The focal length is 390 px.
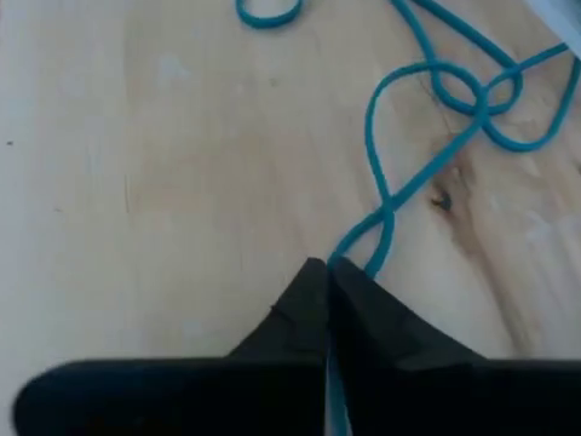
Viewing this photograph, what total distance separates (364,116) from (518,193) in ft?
0.164

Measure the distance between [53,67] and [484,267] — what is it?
14.2cm

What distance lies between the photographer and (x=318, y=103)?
122mm

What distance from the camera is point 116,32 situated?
5.09 inches

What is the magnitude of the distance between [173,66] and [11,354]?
9.2 centimetres

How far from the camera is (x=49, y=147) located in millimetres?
116

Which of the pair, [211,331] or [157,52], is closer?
[211,331]

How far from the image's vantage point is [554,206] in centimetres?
11.0

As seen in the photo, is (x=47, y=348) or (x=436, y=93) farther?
(x=436, y=93)

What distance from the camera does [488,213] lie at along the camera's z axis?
0.361ft

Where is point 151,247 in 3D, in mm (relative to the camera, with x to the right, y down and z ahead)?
(-37, 8, 107)

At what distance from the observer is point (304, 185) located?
0.371 ft

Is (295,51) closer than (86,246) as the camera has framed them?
No

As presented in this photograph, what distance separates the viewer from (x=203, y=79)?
124 millimetres

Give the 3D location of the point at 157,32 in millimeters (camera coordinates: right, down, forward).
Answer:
(-44, -61, 130)

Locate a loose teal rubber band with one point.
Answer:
[389, 205]

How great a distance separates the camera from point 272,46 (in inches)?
5.07

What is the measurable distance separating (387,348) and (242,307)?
4.8 cm
